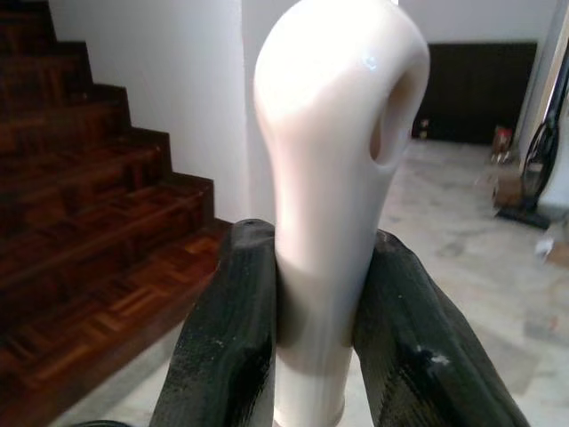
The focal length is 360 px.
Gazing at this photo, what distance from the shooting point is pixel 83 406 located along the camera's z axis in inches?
32.69

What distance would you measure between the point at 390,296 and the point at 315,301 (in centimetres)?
1.6

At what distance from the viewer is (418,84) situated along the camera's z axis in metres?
0.06

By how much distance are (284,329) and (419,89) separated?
0.06 metres

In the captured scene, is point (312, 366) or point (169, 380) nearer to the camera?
point (169, 380)

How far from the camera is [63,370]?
0.81 m

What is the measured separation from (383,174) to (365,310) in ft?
0.09

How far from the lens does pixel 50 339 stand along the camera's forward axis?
0.87m

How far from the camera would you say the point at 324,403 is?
3.78 inches

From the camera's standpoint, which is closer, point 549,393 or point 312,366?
point 312,366

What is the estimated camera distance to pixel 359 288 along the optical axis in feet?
0.25

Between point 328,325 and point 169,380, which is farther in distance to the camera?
point 328,325

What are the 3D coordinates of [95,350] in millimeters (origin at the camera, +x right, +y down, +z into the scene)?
(-445, 325, 847)

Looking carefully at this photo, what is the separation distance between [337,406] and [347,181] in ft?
0.26

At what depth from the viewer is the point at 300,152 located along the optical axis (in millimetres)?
60

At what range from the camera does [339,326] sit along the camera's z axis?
7.9 cm

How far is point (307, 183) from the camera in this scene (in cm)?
6.2

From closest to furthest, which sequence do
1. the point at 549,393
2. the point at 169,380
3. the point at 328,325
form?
the point at 169,380 → the point at 328,325 → the point at 549,393

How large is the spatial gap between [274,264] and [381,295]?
2.1cm

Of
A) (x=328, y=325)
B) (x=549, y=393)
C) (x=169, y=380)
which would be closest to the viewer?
(x=169, y=380)

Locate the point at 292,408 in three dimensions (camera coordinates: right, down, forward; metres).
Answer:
(0.002, 0.053, 0.097)

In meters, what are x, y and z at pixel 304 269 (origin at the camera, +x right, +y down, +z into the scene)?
(0.003, 0.011, 0.070)

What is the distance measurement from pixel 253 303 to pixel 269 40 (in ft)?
0.15
